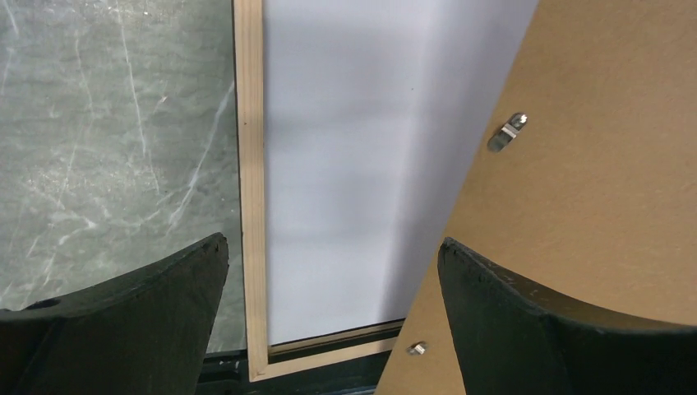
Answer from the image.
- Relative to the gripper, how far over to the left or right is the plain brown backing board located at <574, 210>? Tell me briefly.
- That's 0.127 m right.
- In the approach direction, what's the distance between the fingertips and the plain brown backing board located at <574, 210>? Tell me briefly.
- About 0.034 m.
